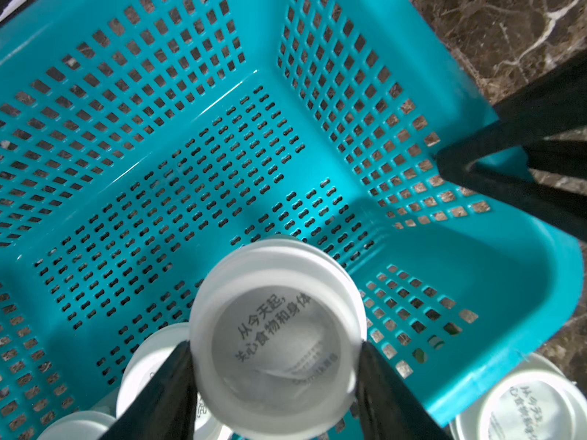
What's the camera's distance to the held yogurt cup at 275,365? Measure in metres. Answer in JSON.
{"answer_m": 0.091}

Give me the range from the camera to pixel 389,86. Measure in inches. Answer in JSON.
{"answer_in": 5.2}

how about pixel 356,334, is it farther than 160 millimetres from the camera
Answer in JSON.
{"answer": false}

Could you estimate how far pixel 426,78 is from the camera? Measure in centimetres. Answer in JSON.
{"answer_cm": 11.8}

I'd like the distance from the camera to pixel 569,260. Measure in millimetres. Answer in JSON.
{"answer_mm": 117}

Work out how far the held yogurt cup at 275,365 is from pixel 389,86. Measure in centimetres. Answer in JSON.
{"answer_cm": 13.6}

